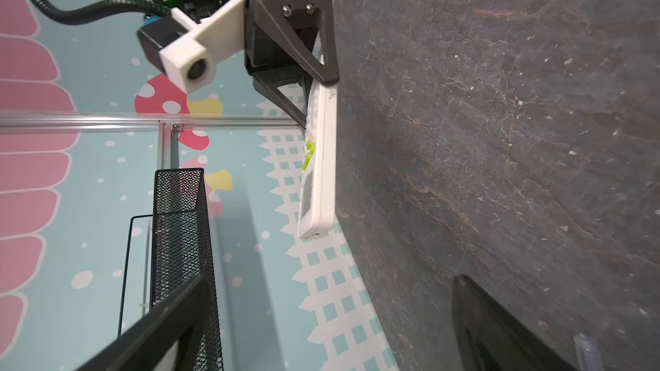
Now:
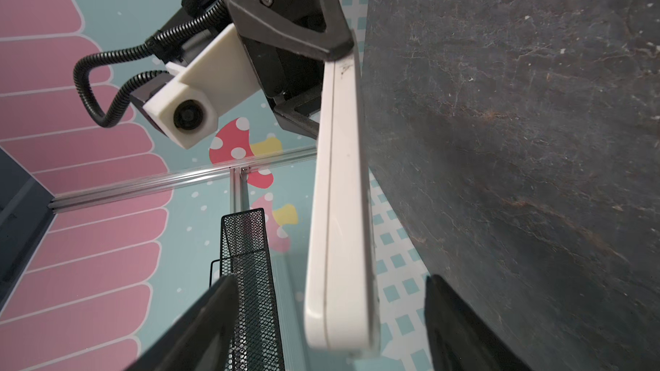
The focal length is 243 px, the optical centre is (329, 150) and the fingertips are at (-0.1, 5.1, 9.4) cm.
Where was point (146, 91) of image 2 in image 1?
[158, 33]
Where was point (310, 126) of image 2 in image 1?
[284, 103]
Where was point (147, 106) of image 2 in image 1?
[166, 53]
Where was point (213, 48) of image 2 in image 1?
[223, 15]
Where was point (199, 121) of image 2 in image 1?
[200, 74]
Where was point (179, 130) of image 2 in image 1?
[188, 80]
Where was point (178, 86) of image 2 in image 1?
[195, 44]
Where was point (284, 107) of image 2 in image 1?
[264, 77]
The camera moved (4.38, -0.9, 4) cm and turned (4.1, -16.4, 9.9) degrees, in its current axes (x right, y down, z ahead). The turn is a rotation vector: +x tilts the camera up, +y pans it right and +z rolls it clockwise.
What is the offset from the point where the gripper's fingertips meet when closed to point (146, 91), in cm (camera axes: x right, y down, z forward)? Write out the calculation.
In image 1: (158, 33)
Lens distortion: small
Corrected for the turn = (158, 33) rotated by (-4.1, 16.4, -9.9) degrees = (237, 89)
Disparity in x = 237 − 146 = 91 px
Pixels from centre = 237 − 329 = -92 px
Depth = (focal length × move right − pixels from centre × move ahead) ÷ disparity = (243 × 4.38 − (-92) × 4) ÷ 91 = (1064.34 − (-368)) ÷ 91 = 1432.34 ÷ 91 = 15.7 cm
Right of the camera ≈ -11.8 cm
Down from the camera ≈ -3.6 cm
From the fingertips = (right, down, depth) − fingertips = (-11.8, -3.6, 15.7) − (-0.1, 5.1, 9.4) = (-11.7, -8.7, 6.3) cm
Would the fingertips close on that exact spot? no
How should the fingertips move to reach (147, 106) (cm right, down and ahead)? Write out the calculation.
In image 1: (166, 53)
Lens distortion: small
Corrected for the turn = (166, 53) rotated by (-4.1, 16.4, -9.9) degrees = (244, 103)
Disparity in x = 244 − 147 = 97 px
Pixels from centre = 244 − 329 = -85 px
Depth = (focal length × move right − pixels from centre × move ahead) ÷ disparity = (243 × 4.38 − (-85) × 4) ÷ 97 = (1064.34 − (-340)) ÷ 97 = 1404.34 ÷ 97 = 14.5 cm
Right of the camera ≈ -10.9 cm
Down from the camera ≈ -2.4 cm
From the fingertips = (right, down, depth) − fingertips = (-10.9, -2.4, 14.5) − (-0.1, 5.1, 9.4) = (-10.8, -7.5, 5.1) cm
Would the fingertips close on that exact spot? no
